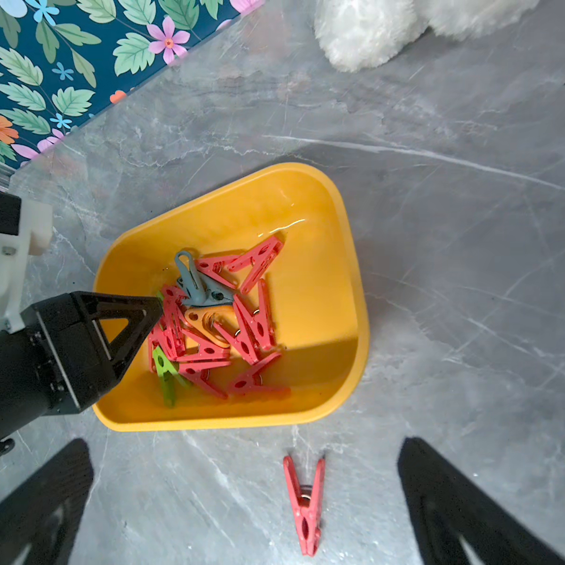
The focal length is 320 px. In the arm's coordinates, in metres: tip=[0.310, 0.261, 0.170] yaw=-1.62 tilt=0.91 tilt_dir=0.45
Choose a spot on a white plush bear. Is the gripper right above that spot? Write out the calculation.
White plush bear: at (363, 30)
Going straight down, the gripper lands at: (357, 415)
Gap right in the picture: about 0.042 m
Gap up in the picture: about 0.247 m
Picture right, in the arm's axes = (cos(yaw), sin(yaw)) = (cos(-1.62), sin(-1.62)) = (-0.049, -0.999)
Picture up, in the arm's axes = (-sin(yaw), cos(yaw)) = (0.999, -0.049)
Move = gap right * picture right + gap up * picture up = 0.042 * (-0.049, -0.999) + 0.247 * (0.999, -0.049) = (0.245, -0.054) m
New position = tip + move = (0.310, 0.261) + (0.245, -0.054) = (0.555, 0.207) m
Length of the move = sqrt(0.245^2 + (-0.054)^2) = 0.251 m
Lined up (within 0.02 m)? 0.251 >= 0.02, so no
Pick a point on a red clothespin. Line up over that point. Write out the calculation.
Red clothespin: at (306, 507)
Going straight down, the gripper lands at: (357, 415)
Gap right in the picture: about -0.037 m
Gap up in the picture: about -0.057 m
Picture right, in the arm's axes = (cos(yaw), sin(yaw)) = (cos(-1.62), sin(-1.62)) = (-0.049, -0.999)
Picture up, in the arm's axes = (-sin(yaw), cos(yaw)) = (0.999, -0.049)
Move = gap right * picture right + gap up * picture up = -0.037 * (-0.049, -0.999) + (-0.057) * (0.999, -0.049) = (-0.055, 0.040) m
New position = tip + move = (0.310, 0.261) + (-0.055, 0.040) = (0.255, 0.301) m
Length of the move = sqrt((-0.055)^2 + 0.040^2) = 0.068 m
Lined up already (within 0.02 m)? 0.068 >= 0.02, so no
